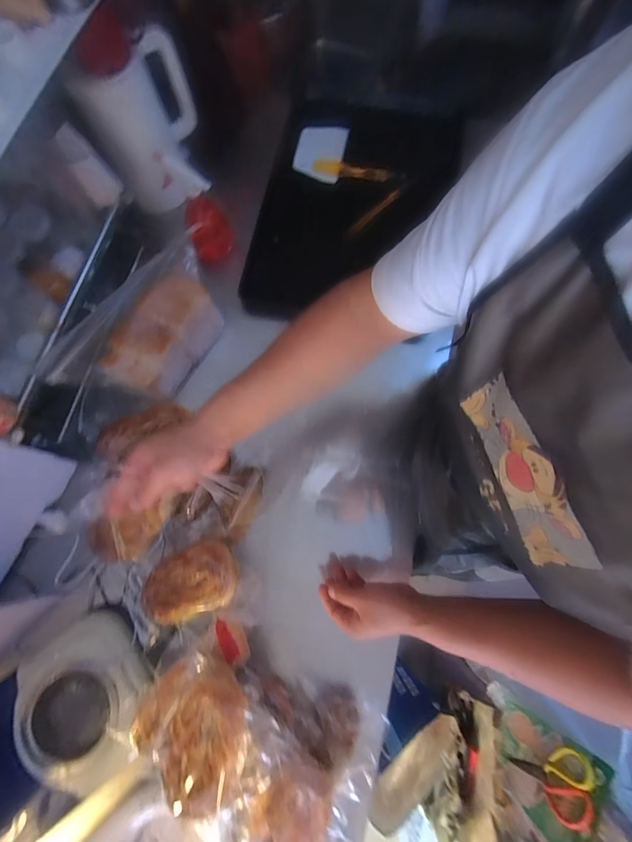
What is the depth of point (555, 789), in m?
0.634
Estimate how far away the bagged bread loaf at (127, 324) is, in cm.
60.3
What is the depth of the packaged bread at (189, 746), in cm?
48.0
